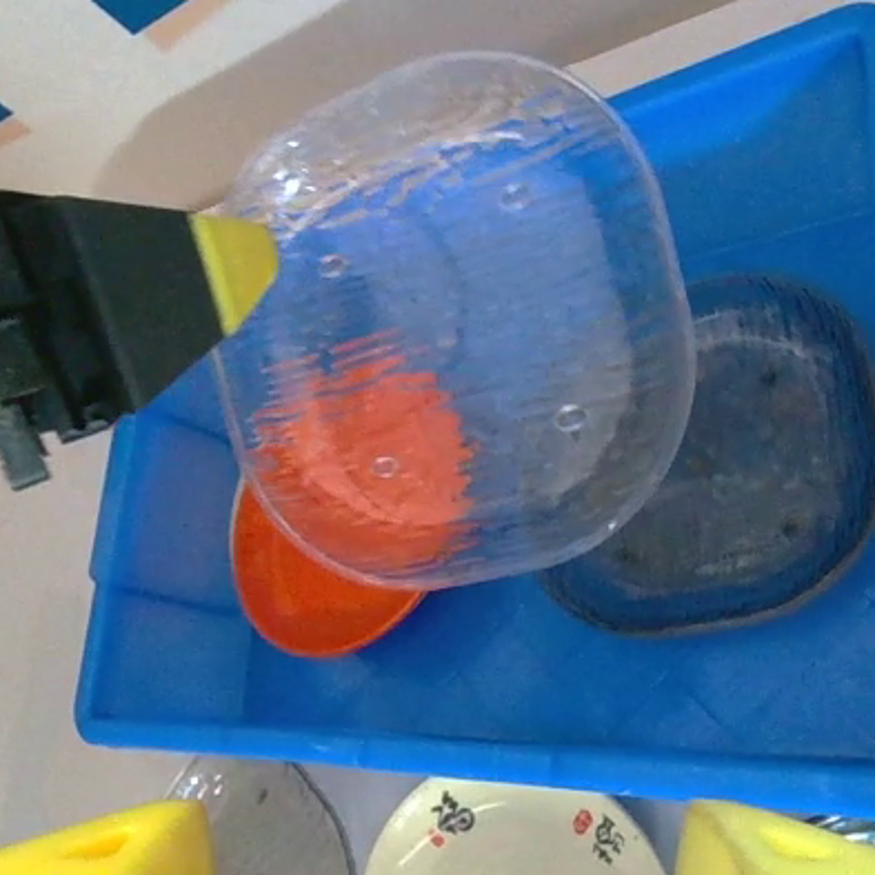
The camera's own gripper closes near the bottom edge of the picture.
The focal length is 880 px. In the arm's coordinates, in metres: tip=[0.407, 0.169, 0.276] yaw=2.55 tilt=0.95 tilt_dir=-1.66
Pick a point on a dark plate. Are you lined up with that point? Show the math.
Dark plate: at (749, 467)
Going straight down, the gripper lands at: (866, 833)
Gap right in the picture: about -0.020 m
Gap up in the picture: about 0.132 m
Picture right, in the arm's axes = (cos(yaw), sin(yaw)) = (cos(2.55), sin(2.55)) = (-0.830, 0.558)
Picture up, in the arm's axes = (-sin(yaw), cos(yaw)) = (-0.558, -0.830)
Move = gap right * picture right + gap up * picture up = -0.020 * (-0.830, 0.558) + 0.132 * (-0.558, -0.830) = (-0.057, -0.121) m
Goal = tip + move = (0.407, 0.169) + (-0.057, -0.121) = (0.350, 0.048) m
Length of the move = sqrt((-0.057)^2 + (-0.121)^2) = 0.134 m
Lined up (within 0.02 m)? 0.134 >= 0.02, so no
